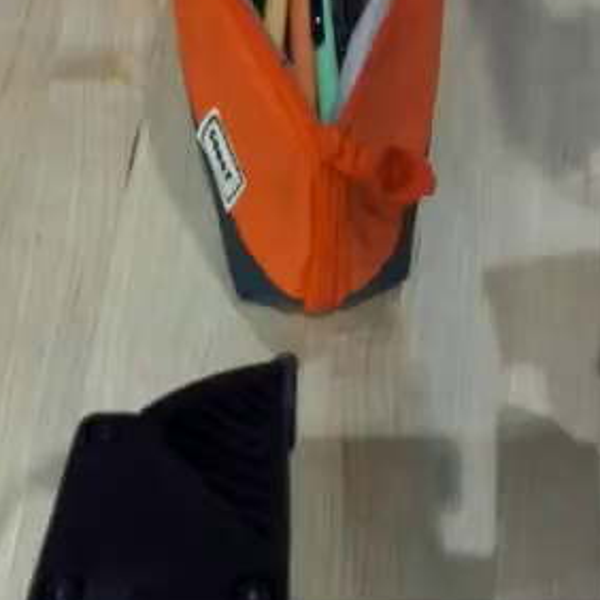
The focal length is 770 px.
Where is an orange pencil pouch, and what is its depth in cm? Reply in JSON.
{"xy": [320, 184], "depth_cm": 26.8}
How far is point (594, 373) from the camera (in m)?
0.341
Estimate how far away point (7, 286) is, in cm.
34.4
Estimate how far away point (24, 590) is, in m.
0.313
